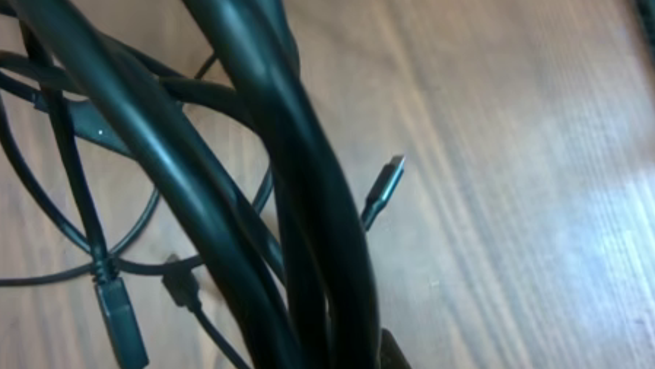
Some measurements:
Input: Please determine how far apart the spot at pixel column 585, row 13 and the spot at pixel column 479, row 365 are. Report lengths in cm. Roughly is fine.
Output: 28
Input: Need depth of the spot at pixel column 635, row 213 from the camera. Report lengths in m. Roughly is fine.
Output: 0.33
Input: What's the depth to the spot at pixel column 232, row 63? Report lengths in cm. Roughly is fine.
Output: 6
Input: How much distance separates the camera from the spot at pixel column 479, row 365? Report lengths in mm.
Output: 313
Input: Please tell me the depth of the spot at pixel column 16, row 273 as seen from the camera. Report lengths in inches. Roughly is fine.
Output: 13
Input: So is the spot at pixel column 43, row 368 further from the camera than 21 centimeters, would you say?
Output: yes
